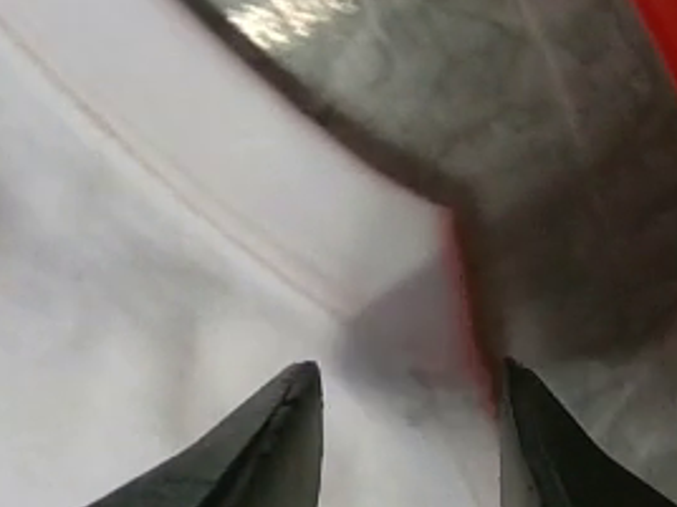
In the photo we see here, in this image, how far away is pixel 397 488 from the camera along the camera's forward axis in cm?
17.2

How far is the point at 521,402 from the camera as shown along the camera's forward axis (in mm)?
126

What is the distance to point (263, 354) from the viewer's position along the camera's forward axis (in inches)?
6.68

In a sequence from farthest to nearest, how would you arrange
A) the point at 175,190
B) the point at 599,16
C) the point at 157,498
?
the point at 175,190, the point at 599,16, the point at 157,498

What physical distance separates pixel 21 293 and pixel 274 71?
6.3 centimetres

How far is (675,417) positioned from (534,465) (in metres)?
0.06

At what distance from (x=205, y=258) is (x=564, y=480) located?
8.5 cm

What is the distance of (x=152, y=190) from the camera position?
0.16 metres

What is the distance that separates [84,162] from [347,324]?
5.0 cm

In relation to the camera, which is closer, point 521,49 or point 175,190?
point 521,49

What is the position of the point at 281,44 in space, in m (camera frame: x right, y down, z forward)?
(-0.008, -0.031, 0.150)

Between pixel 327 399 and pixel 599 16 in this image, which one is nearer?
pixel 599 16

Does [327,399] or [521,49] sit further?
[327,399]

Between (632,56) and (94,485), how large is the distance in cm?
12.3

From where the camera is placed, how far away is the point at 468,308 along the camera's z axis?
0.515 ft

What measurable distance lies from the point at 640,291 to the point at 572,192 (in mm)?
19

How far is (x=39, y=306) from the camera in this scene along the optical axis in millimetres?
178

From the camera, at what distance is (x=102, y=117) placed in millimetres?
162

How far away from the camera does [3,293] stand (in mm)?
179

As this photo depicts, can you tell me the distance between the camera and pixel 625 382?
15.4 cm

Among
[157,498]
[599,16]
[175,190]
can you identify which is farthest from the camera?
[175,190]

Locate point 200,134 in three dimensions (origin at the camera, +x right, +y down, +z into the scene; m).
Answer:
(-0.021, -0.018, 0.159)

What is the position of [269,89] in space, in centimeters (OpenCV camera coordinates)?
(-1.0, -2.5, 15.3)
